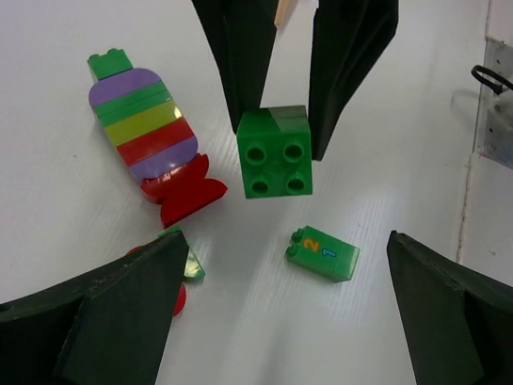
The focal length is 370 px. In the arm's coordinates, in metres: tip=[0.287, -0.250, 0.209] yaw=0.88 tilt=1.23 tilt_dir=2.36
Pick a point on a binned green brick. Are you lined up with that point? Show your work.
Binned green brick: at (123, 102)
Going straight down, the gripper lands at: (238, 292)
Offset right in the image ≈ -0.111 m
Offset up in the image ≈ 0.153 m
Image right, in the arm's axes = (cos(yaw), sin(yaw)) = (cos(0.88), sin(0.88)) = (0.637, 0.771)
Image up, in the arm's axes = (-sin(yaw), cos(yaw)) = (-0.771, 0.637)
Move = offset right × image right + offset up × image up = -0.111 × (0.637, 0.771) + 0.153 × (-0.771, 0.637) = (-0.189, 0.012) m
Target = tip + move = (0.287, -0.250) + (-0.189, 0.012) = (0.098, -0.238) m
Distance to move = √((-0.189)² + 0.012²) = 0.189 m
Lined up (within 0.02 m)? 0.189 ≥ 0.02, so no
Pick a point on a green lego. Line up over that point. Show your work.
Green lego: at (274, 136)
Going straight down, the gripper lands at: (238, 292)
Offset right in the image ≈ -0.006 m (measured in the arm's xy plane; from this camera angle, the point appears right of the landing spot)
Offset up in the image ≈ 0.044 m
Image right, in the arm's axes = (cos(yaw), sin(yaw)) = (cos(0.88), sin(0.88)) = (0.637, 0.771)
Image up, in the arm's axes = (-sin(yaw), cos(yaw)) = (-0.771, 0.637)
Move = offset right × image right + offset up × image up = -0.006 × (0.637, 0.771) + 0.044 × (-0.771, 0.637) = (-0.038, 0.023) m
Target = tip + move = (0.287, -0.250) + (-0.038, 0.023) = (0.249, -0.227) m
Distance to move = √((-0.038)² + 0.023²) = 0.044 m
Lined up already (within 0.02 m)? 0.044 ≥ 0.02, so no
